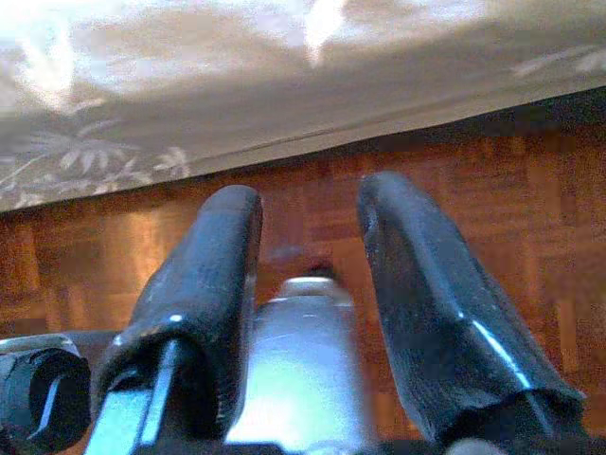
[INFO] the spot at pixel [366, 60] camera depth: 29.9 centimetres
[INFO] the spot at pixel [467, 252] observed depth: 6.6 centimetres
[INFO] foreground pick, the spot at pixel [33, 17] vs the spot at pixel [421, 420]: the spot at pixel [421, 420]
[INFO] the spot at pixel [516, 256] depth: 68.5 centimetres
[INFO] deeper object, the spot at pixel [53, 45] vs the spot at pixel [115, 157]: the spot at pixel [115, 157]
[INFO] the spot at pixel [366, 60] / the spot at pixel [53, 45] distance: 23.1 centimetres
